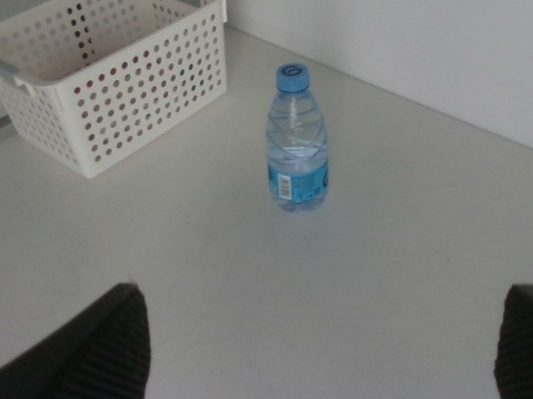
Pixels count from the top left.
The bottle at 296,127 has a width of 6.2 centimetres.
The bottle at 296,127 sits 56.9 centimetres from the camera.
